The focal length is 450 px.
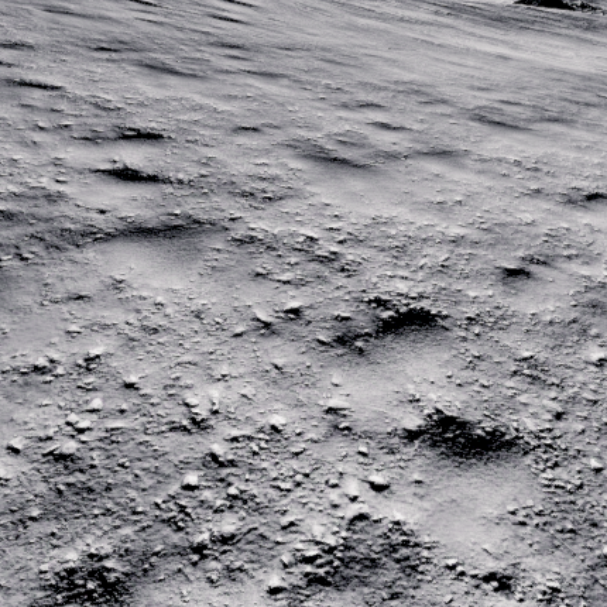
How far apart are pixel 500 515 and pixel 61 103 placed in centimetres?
675

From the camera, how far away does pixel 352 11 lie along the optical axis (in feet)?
58.5

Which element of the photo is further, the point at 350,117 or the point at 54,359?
the point at 350,117

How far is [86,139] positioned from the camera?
17.9 feet

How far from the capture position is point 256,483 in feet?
7.66

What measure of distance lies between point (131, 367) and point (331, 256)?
1.87 m

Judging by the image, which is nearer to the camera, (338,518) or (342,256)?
(338,518)

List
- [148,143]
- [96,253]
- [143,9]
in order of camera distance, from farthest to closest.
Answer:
[143,9] → [148,143] → [96,253]

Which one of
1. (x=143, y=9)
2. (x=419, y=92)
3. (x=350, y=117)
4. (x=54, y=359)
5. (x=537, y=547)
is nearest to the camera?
(x=537, y=547)

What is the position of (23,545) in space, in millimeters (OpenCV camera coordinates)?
(-1172, 1033, 2092)

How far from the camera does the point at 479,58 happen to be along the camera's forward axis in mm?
13687

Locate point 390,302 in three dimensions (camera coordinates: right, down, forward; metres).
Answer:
(0.71, 0.00, 3.53)

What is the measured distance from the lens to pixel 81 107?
6.17 meters

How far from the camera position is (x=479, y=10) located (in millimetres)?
26388

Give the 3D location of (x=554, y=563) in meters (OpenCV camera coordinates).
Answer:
(1.22, 1.26, 2.05)

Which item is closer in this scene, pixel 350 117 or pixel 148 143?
pixel 148 143

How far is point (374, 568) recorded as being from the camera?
2.03 metres

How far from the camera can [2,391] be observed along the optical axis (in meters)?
2.72

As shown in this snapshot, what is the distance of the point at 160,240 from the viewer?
13.2 feet

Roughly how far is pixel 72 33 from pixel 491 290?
367 inches

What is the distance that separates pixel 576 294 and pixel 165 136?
16.3 feet

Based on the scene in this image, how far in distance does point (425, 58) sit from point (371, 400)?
41.1ft

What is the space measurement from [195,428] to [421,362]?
1.51 meters
